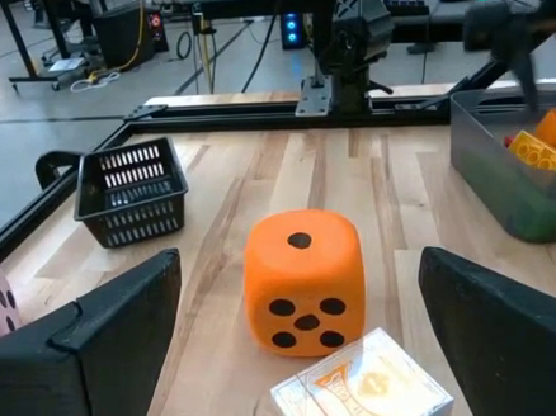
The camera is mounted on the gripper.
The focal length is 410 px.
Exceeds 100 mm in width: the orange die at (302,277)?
no
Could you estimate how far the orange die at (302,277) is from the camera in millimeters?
260 mm
